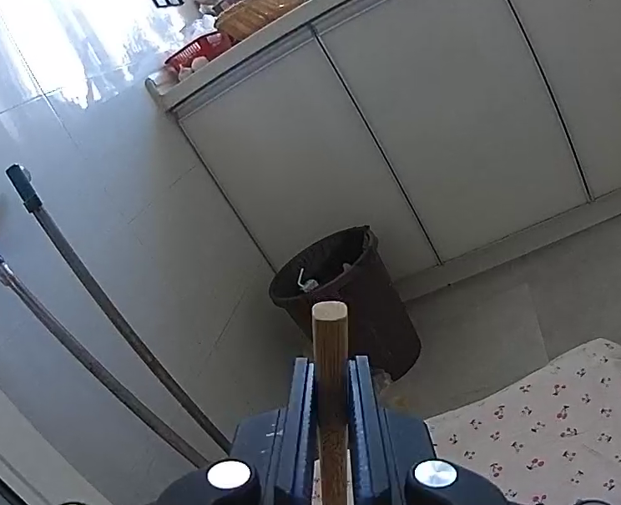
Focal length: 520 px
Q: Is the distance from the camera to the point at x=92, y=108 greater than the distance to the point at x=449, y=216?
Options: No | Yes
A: No
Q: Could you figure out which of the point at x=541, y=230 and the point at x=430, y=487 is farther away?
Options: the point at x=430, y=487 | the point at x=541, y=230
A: the point at x=541, y=230
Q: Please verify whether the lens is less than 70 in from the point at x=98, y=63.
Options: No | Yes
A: Yes
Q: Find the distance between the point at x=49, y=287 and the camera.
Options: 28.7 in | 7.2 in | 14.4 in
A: 28.7 in
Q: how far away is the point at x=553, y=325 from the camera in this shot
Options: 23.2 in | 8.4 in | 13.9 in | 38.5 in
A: 38.5 in
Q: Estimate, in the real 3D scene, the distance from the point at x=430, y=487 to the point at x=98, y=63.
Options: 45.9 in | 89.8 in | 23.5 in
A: 45.9 in
